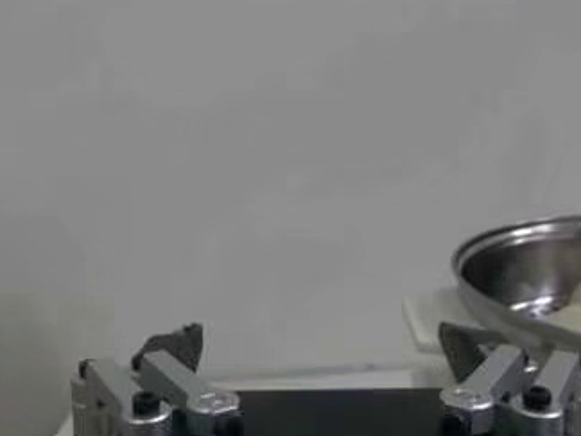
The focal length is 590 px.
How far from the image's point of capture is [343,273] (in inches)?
28.27

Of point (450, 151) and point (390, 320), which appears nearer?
point (450, 151)

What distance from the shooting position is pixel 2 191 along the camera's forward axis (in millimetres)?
693

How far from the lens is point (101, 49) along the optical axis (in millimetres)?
653

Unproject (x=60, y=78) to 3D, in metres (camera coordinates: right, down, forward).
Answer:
(-0.261, -0.158, 0.661)

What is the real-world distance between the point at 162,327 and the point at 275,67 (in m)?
0.34

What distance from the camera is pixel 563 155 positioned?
0.68 meters

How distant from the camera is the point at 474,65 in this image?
65.7 cm

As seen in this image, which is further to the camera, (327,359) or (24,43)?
(327,359)

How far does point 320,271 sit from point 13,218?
372 mm

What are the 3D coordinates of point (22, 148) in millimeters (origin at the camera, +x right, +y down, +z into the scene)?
(-311, -81, 680)

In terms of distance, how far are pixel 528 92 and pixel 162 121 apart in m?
0.42

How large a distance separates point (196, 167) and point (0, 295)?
29.2 cm

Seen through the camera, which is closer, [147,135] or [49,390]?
[147,135]

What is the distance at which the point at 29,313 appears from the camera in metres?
0.73

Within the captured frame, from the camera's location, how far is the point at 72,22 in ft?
2.12

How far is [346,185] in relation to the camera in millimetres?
691

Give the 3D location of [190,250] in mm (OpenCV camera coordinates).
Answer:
(-119, 38, 711)

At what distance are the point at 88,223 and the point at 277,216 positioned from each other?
0.23 metres

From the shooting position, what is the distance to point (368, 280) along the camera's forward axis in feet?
2.36

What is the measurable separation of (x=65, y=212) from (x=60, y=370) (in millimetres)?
205
